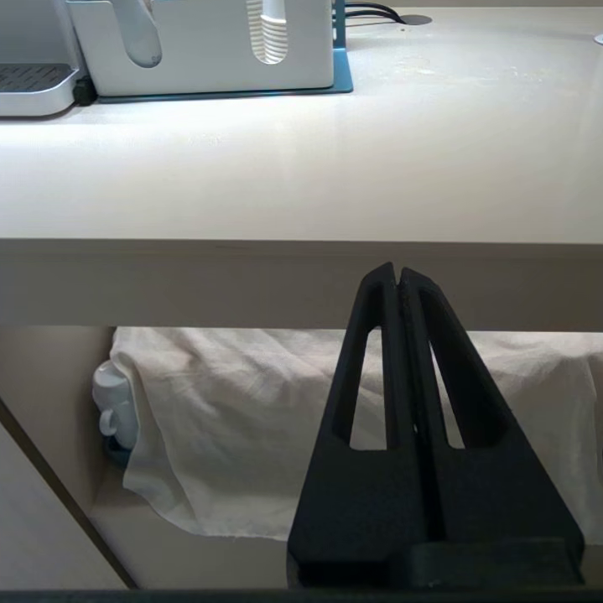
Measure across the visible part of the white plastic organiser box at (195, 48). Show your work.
Physical size ≈ 27.6 cm
Edges: (81, 48), (332, 48)
Size in pixels = 332 - 81 = 251 px
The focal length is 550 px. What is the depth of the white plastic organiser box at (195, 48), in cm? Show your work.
Depth = focal length × physical size / size in pixels = 550 × 27.6 / 251 = 60.5 cm
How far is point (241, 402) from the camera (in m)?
0.760
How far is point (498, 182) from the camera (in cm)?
48.4
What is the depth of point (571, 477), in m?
0.733
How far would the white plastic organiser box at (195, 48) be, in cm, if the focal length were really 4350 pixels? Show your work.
Depth = focal length × physical size / size in pixels = 4350 × 27.6 / 251 = 478.3 cm
